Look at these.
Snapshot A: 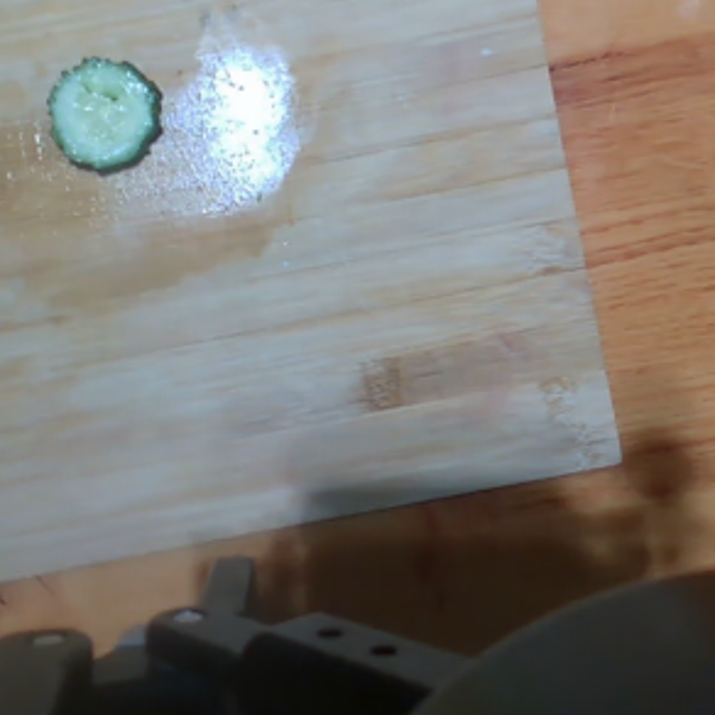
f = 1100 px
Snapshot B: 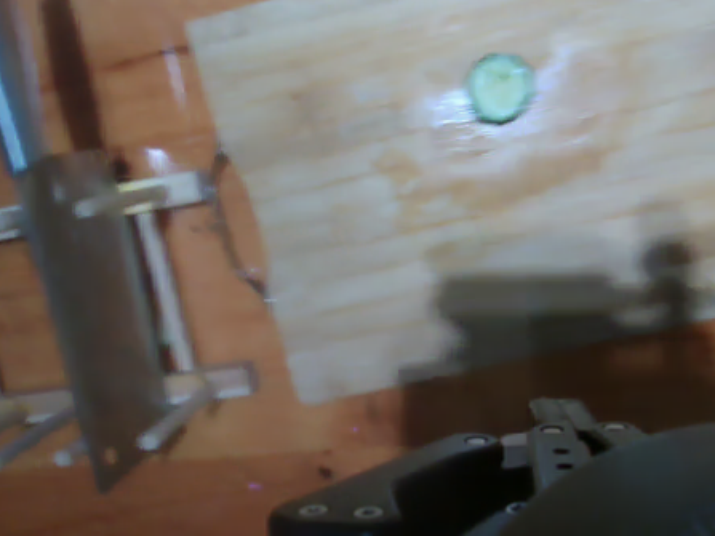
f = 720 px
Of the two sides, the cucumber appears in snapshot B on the right.
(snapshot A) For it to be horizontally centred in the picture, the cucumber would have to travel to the right.
